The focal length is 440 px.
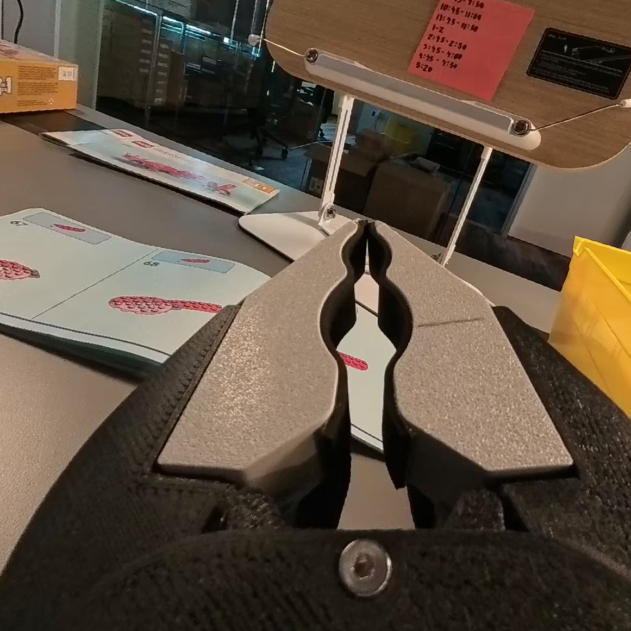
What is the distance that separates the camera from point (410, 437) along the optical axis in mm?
71

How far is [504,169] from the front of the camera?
4073 millimetres

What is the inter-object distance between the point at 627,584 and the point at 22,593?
0.230 feet

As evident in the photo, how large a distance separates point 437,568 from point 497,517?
0.012 meters

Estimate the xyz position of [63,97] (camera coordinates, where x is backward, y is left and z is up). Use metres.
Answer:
(-0.603, 0.332, 0.299)

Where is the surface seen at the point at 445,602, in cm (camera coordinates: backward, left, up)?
(-5.0, -1.5, -3.0)

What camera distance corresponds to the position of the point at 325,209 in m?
0.464

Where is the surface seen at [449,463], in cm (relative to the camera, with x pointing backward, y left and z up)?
(-6.8, -2.1, -2.2)

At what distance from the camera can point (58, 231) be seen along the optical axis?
33.0 cm

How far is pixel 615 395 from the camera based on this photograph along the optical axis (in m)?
0.221

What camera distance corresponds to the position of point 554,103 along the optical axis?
30.0cm

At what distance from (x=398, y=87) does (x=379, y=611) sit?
0.361 m

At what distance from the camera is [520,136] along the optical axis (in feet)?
0.977

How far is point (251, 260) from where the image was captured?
0.371 meters

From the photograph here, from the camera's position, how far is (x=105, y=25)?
10.711 ft
